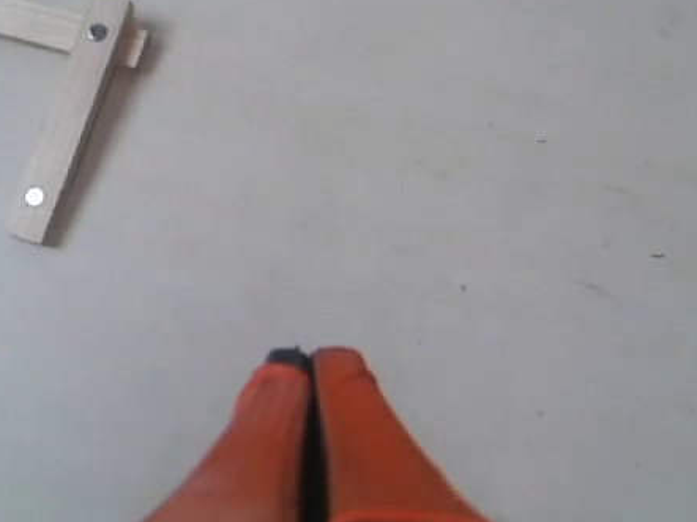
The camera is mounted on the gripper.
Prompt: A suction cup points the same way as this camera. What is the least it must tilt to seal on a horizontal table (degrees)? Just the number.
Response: 13

